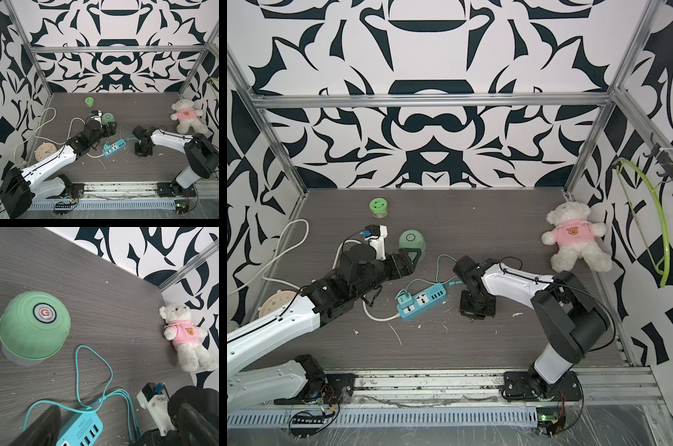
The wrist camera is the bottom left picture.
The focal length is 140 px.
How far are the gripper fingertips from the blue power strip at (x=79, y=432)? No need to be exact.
19 centimeters
